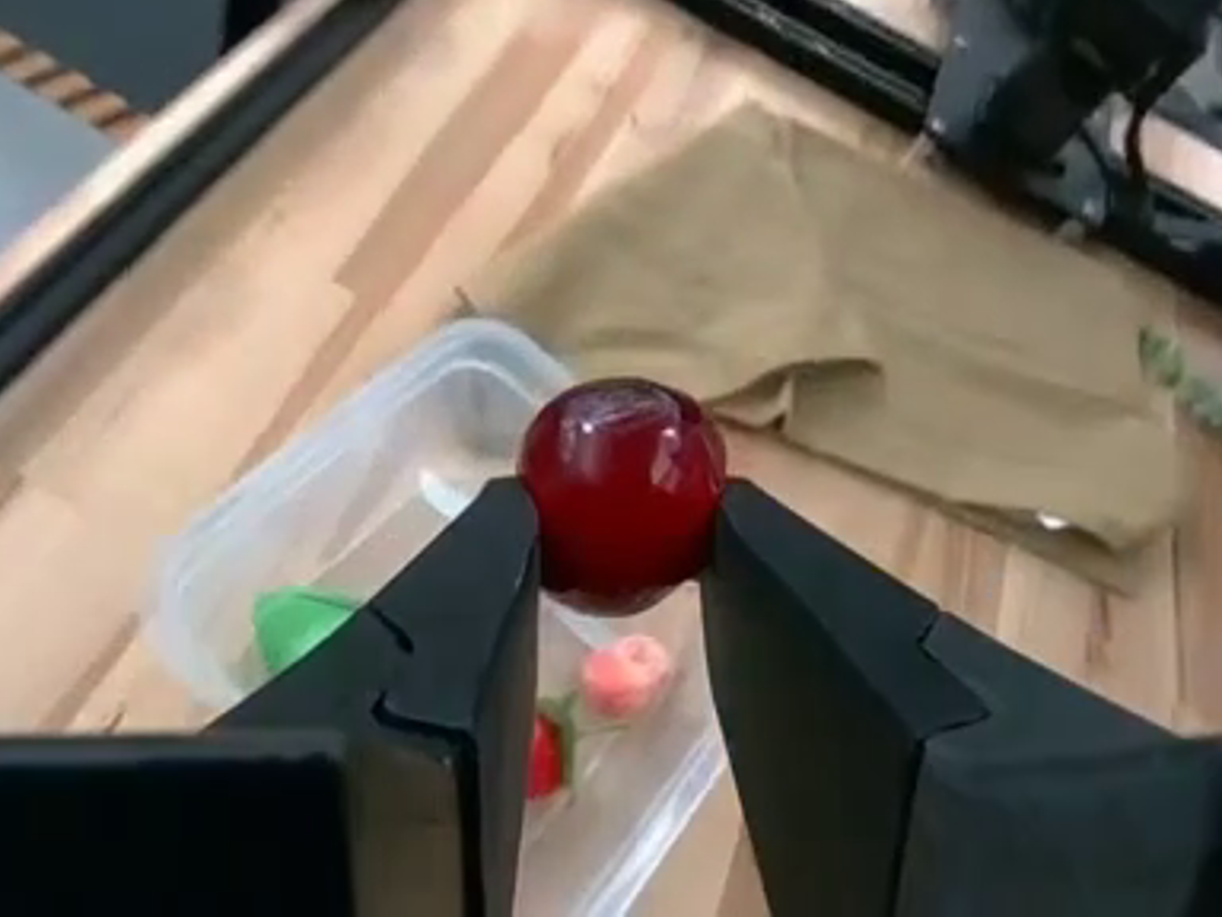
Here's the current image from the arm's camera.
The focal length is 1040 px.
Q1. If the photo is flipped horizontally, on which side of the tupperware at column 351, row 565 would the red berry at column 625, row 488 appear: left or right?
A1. left

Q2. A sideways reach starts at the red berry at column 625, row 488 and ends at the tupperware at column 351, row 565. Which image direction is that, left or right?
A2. left

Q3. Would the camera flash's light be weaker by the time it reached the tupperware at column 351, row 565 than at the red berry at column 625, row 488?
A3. yes

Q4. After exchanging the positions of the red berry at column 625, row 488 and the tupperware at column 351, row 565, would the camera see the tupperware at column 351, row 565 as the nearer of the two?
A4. yes

